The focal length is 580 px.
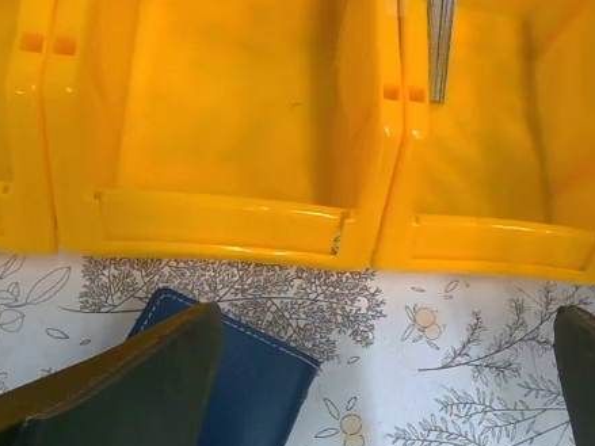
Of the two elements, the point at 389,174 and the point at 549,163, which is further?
the point at 549,163

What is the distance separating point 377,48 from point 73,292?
159 millimetres

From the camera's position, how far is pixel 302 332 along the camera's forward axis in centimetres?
26.6

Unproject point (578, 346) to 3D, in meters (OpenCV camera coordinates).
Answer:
(0.063, 0.028, 0.123)

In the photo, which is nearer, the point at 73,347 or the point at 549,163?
the point at 73,347

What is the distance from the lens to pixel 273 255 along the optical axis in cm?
23.9

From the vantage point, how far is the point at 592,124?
264 millimetres

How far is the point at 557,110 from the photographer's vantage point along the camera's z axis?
0.956ft

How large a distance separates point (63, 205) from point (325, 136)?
0.411 feet

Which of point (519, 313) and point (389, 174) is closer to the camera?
point (389, 174)

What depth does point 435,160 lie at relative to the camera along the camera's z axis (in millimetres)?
300

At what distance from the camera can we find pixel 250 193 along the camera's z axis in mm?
280

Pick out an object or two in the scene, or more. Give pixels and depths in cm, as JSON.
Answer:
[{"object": "dark blue card holder", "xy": [247, 422], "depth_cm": 23.4}]

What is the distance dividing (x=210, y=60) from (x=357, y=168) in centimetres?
10.8

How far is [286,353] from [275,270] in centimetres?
4.5

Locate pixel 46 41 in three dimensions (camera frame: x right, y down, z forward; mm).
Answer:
(-80, -59, 206)

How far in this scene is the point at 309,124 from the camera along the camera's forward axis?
29.5 cm

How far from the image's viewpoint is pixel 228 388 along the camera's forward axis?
0.24 metres
